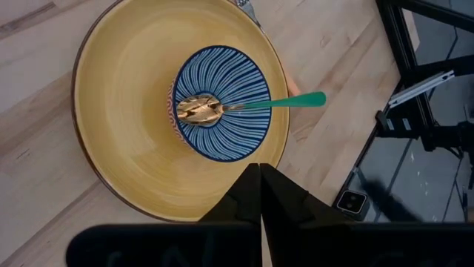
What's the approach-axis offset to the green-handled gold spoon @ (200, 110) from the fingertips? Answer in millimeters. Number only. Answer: 178
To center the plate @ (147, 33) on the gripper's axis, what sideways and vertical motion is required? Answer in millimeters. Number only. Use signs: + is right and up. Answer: -109, 71
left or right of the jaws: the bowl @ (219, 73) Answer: left
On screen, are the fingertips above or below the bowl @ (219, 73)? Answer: below
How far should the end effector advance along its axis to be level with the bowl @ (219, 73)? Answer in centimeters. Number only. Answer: 19.0
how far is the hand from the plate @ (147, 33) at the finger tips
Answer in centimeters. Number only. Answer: 22.2
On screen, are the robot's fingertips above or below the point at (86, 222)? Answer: above
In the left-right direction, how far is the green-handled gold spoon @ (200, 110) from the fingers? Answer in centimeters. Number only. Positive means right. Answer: -5.6
